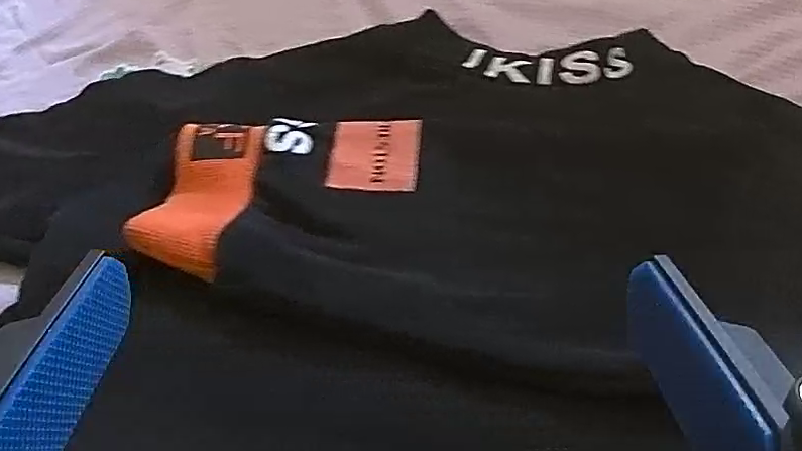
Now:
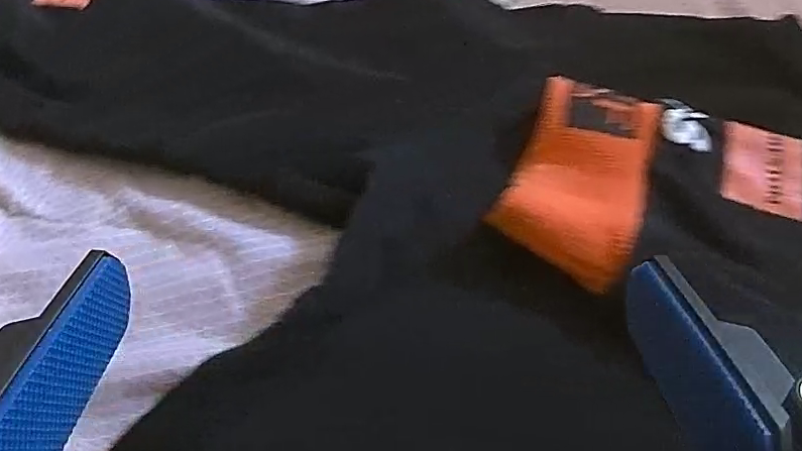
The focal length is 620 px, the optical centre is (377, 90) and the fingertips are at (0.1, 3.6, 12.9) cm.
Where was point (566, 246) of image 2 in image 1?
[173, 251]
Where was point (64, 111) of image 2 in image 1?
out of view
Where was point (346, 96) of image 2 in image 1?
[51, 176]
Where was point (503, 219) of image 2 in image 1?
[132, 241]
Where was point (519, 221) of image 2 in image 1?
[141, 239]
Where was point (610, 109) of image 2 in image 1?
[227, 138]
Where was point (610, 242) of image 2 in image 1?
[202, 241]
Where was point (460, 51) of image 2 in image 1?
[124, 122]
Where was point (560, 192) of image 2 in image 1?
[179, 212]
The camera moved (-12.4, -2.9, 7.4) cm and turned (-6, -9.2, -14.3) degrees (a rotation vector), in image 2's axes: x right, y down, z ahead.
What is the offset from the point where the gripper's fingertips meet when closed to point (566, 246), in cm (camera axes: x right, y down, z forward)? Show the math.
Same point in image 1: (173, 251)
Lens distortion: too large to triangulate
Estimated depth ≈ 20.1 cm
Right of the camera ≈ 6.5 cm
Down from the camera ≈ 5.4 cm
Offset = (right, down, depth) − fingertips = (6.5, 5.4, 20.1) − (0.1, 3.6, 12.9) = (6.4, 1.8, 7.2) cm
Is that point where the fingertips would close? no
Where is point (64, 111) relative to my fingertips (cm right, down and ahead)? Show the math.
Same point in image 1: out of view, so can't triangulate
Estimated depth ≈ 28.5 cm
Right of the camera ≈ -15.8 cm
Down from the camera ≈ 1.1 cm
Offset = (right, down, depth) − fingertips = (-15.8, 1.1, 28.5) − (0.1, 3.6, 12.9) = (-15.9, -2.5, 15.6) cm
Is that point where the fingertips would close? no
